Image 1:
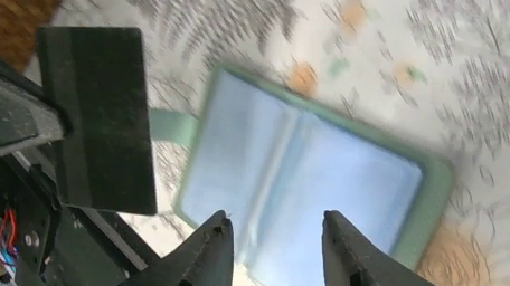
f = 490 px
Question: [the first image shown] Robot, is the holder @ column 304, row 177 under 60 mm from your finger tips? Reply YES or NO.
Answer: NO

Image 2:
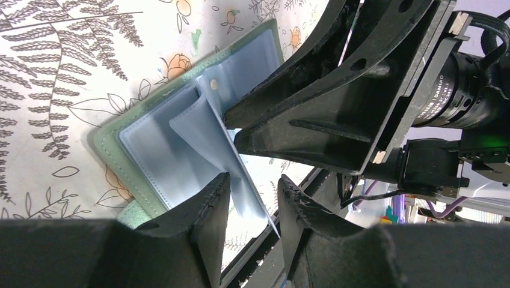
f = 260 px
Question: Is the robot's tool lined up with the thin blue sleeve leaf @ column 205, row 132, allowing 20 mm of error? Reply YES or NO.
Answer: NO

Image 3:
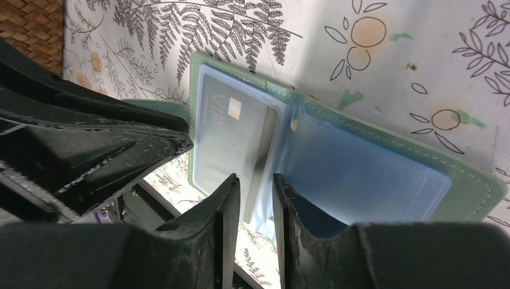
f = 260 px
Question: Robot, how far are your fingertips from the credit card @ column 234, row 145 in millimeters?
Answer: The fingertips are 25 mm from the credit card @ column 234, row 145.

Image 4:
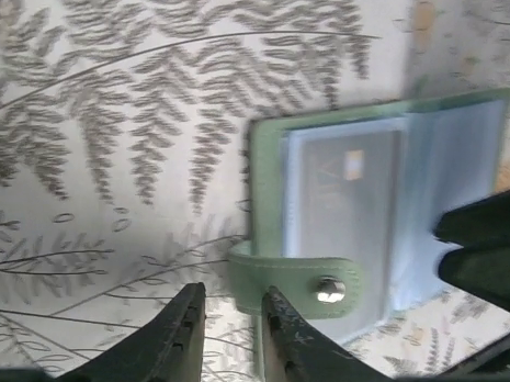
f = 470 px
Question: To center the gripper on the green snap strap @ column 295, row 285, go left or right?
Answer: Pretty sure it's right.

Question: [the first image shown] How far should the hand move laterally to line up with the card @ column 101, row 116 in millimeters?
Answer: Roughly 77 mm to the left.

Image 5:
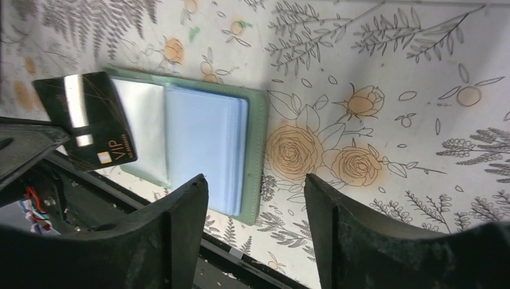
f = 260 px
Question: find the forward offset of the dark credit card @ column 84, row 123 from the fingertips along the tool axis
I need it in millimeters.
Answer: Estimated 72 mm.

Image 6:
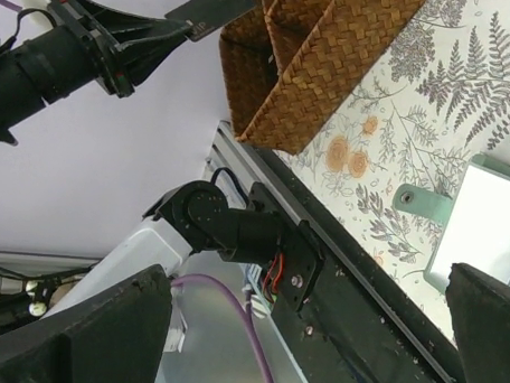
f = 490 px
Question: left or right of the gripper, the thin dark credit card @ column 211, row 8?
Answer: Confirmed: left.

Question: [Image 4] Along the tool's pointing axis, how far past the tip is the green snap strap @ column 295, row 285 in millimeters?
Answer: Close to 6 mm.

